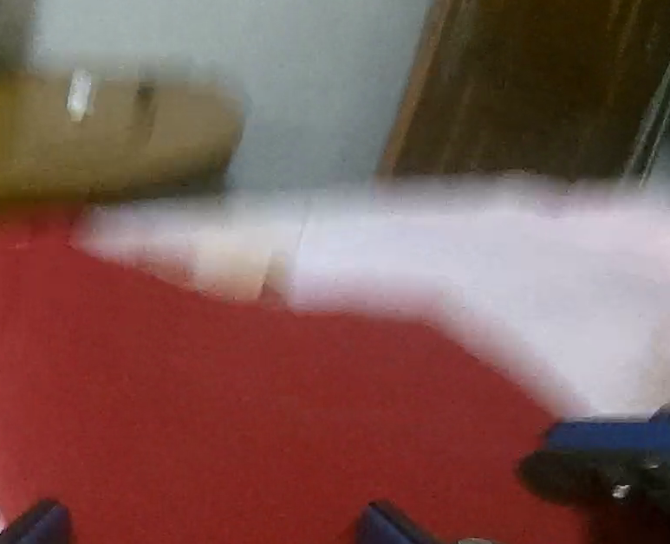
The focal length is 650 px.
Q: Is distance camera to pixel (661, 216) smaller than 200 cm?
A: yes
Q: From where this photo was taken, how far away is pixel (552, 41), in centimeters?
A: approx. 136 cm
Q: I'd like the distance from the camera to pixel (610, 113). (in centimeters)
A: approx. 164 cm
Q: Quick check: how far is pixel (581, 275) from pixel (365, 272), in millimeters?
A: approx. 228 mm
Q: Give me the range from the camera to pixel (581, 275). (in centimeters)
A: approx. 53 cm
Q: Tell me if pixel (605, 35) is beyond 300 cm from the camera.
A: no
